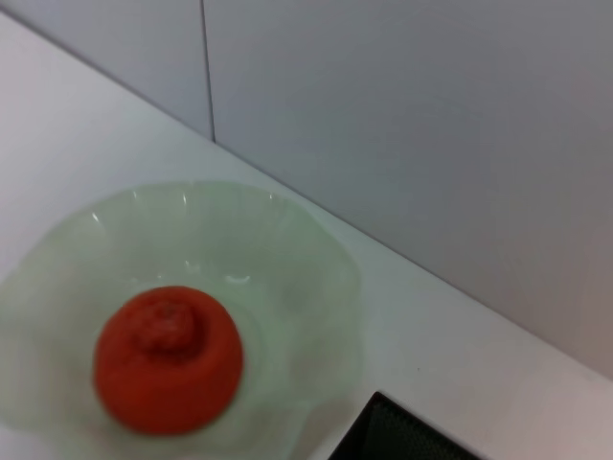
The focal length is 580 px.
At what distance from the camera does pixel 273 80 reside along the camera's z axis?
1.406 feet

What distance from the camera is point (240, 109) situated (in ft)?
1.566

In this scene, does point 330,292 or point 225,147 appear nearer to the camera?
point 330,292

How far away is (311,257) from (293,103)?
117 millimetres

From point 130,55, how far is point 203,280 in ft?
0.836

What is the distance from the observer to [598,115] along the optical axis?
288 millimetres

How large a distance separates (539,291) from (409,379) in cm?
10.3

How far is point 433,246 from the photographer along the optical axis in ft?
1.382

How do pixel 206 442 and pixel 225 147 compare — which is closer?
pixel 206 442

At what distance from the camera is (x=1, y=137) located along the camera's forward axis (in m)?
0.522

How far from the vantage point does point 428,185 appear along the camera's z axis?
38.8 centimetres

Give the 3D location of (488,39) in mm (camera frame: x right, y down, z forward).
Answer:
(90, -98, 299)

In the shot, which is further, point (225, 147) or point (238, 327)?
point (225, 147)

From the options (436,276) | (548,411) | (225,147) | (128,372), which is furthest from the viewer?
(225,147)

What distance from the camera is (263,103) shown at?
0.452 m

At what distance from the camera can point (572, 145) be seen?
0.306 m

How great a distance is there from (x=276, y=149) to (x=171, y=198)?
0.346ft

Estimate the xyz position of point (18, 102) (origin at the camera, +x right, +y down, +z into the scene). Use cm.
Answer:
(-28.0, -12.3, 55.7)

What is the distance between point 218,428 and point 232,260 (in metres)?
0.123

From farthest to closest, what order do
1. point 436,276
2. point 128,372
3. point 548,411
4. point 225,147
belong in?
point 225,147, point 436,276, point 548,411, point 128,372

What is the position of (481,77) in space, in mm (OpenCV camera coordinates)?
(91, -83, 315)

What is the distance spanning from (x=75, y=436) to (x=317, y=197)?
251mm

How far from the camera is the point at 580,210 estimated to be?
327mm
